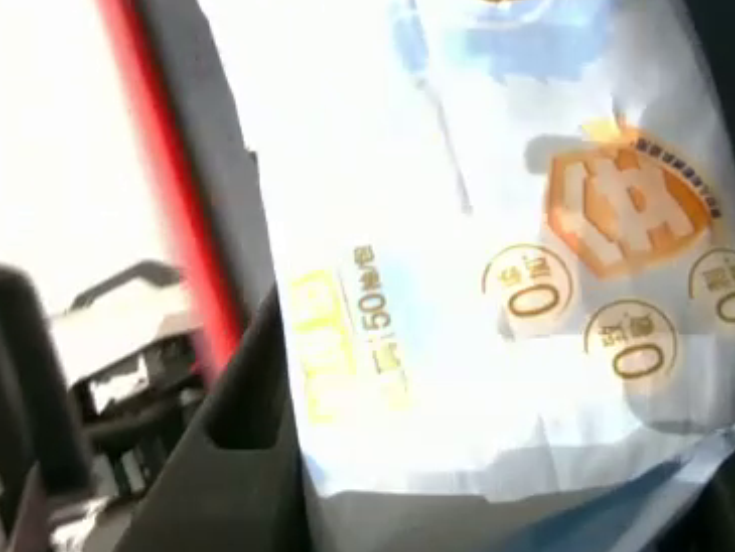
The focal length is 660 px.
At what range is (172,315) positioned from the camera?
1020 millimetres

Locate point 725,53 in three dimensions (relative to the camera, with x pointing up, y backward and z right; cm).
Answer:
(6.3, -18.1, 10.2)

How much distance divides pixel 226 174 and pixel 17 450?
0.791 feet

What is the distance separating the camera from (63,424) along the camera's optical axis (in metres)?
0.425

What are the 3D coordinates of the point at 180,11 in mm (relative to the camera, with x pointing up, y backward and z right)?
(87, -224, -61)

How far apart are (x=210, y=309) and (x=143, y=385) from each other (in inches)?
33.63

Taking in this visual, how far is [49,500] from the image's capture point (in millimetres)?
385

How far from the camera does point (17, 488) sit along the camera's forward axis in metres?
0.349

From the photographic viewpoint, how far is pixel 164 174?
214 mm

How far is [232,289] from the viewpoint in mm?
205

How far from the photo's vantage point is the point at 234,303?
205 millimetres

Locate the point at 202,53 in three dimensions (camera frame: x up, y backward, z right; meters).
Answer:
(0.072, -0.219, -0.053)

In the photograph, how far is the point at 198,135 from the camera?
0.708 ft

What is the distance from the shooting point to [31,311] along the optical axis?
450 millimetres
